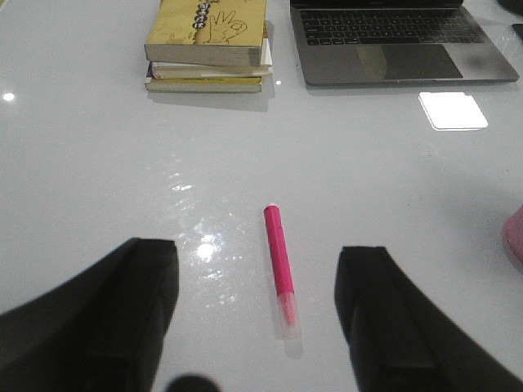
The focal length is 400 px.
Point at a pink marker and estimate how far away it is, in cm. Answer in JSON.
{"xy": [289, 318], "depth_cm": 34.0}
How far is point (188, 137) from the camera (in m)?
0.484
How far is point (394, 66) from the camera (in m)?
0.575
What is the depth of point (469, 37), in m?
0.632
